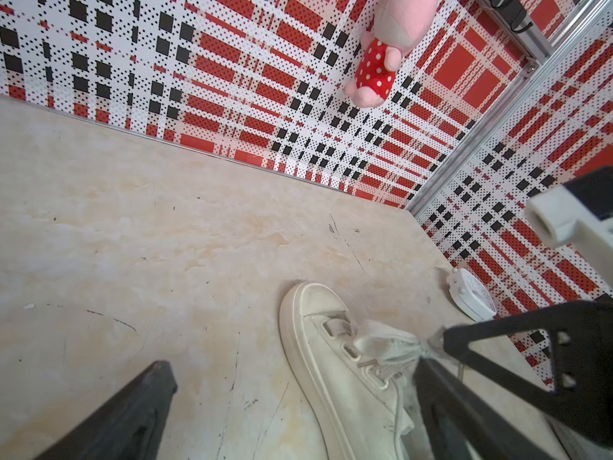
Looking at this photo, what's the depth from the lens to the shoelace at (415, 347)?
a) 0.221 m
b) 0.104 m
a)
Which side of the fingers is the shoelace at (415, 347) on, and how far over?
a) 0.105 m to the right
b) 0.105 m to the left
a)
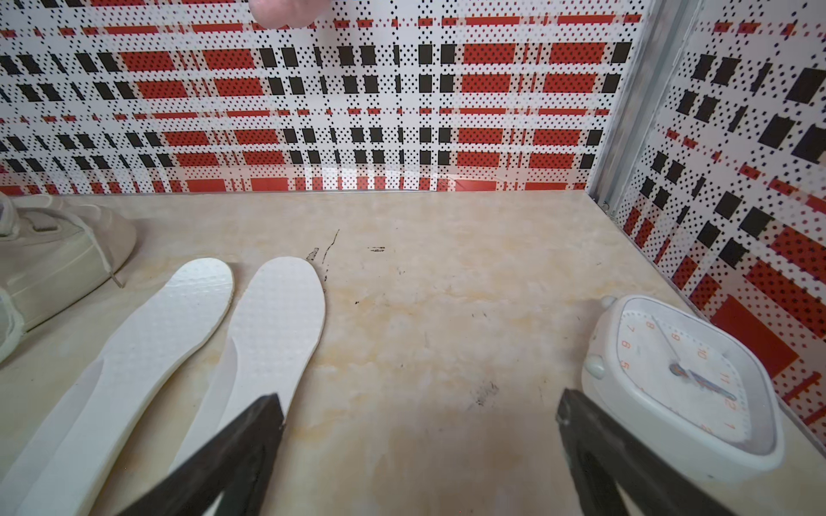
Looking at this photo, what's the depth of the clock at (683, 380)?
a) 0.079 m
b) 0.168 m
b)
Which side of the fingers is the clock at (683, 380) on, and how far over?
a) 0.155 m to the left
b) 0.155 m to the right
b)
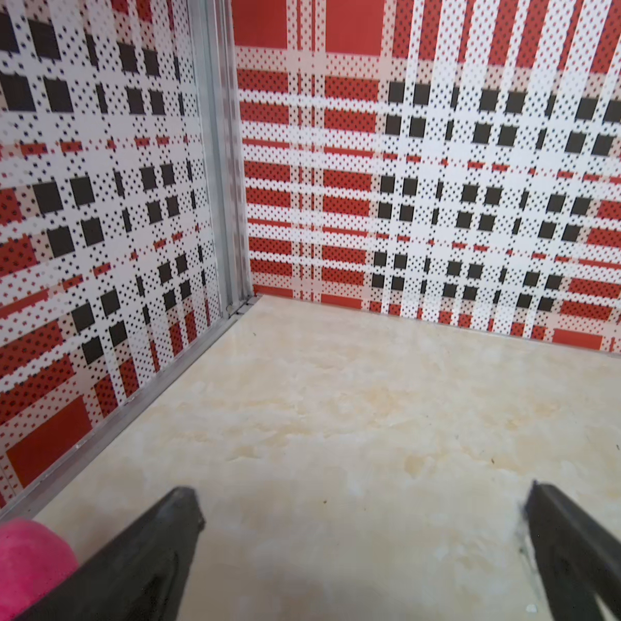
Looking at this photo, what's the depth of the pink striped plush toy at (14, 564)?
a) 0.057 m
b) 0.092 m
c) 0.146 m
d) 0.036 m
c)
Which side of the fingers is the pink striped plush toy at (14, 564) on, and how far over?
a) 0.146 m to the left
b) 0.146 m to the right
a)
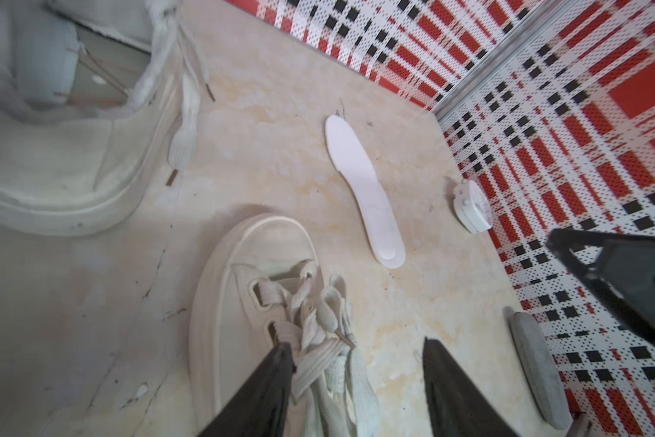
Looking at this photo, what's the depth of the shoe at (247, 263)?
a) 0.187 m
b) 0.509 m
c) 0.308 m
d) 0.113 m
a)
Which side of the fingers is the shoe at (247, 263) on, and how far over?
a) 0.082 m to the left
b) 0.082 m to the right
a)
